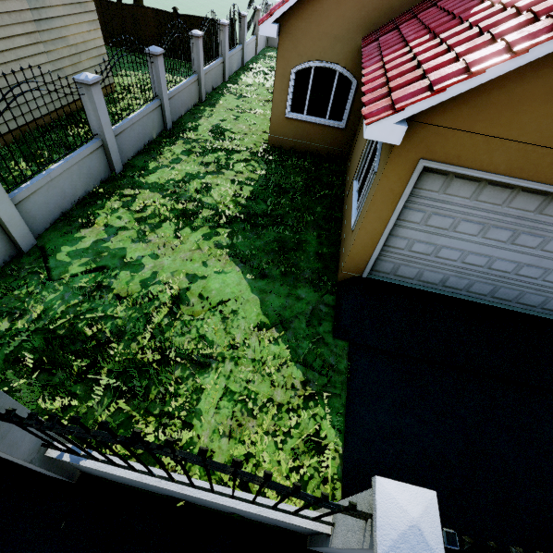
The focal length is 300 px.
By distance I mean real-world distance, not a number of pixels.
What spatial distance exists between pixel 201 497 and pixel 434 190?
520cm

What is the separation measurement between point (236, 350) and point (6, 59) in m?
10.4

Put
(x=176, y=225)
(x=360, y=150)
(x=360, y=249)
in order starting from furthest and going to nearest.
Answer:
(x=360, y=150) > (x=176, y=225) > (x=360, y=249)

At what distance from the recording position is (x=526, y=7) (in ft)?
12.3

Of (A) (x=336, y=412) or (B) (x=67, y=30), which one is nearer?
(A) (x=336, y=412)

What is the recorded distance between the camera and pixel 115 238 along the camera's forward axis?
21.8ft

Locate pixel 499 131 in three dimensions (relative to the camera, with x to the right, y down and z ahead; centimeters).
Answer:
(293, -191, 395)

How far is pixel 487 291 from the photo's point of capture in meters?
6.03

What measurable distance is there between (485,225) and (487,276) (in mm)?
1249

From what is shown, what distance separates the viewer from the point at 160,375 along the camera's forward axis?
476 cm

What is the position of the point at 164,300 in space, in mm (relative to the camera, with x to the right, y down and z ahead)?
(-2190, 456, 5713)

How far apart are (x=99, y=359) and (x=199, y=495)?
287 cm

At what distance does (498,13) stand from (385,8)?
15.5ft

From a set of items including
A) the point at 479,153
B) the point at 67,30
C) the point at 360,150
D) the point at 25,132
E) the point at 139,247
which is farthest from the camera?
the point at 67,30

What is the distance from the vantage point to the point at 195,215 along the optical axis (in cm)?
740

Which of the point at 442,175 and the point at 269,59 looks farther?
the point at 269,59

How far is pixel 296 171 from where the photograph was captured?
9585 millimetres

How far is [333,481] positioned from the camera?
13.5 feet

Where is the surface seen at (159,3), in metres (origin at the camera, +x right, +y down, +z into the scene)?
(-12.34, -28.74, 31.11)

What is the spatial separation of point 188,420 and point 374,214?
14.7 ft

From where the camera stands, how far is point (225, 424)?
4.42 meters

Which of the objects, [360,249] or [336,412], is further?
[360,249]

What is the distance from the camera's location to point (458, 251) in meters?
5.49
